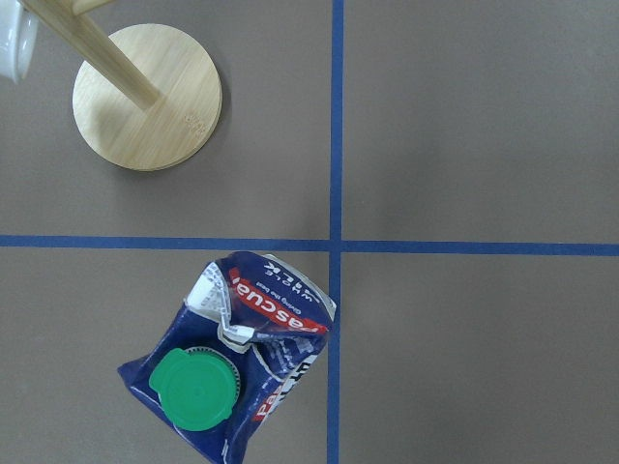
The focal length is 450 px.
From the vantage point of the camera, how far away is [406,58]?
0.386 m

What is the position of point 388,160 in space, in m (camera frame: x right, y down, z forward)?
(0.066, -0.062, 0.380)

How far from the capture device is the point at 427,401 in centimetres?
36.5

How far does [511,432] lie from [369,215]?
20.9 centimetres

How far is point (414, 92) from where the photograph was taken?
0.384 meters

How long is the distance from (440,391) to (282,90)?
0.284 m

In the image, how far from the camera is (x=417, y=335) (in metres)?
0.369

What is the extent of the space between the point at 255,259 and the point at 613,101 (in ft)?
1.113

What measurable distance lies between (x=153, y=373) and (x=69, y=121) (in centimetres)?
29.9

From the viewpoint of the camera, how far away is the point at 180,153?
37.2 centimetres

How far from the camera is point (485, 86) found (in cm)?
38.2

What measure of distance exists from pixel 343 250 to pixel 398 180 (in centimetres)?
7.5

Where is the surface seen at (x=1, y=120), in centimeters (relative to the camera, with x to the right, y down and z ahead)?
(-27.0, -10.0, 39.2)

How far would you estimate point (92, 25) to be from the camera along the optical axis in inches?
10.54

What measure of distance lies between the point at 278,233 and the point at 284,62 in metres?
0.148

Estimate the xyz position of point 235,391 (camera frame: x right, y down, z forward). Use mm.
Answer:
(-30, 64, 183)

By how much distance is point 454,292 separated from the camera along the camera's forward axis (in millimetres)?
371

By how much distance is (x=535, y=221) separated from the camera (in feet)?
1.223
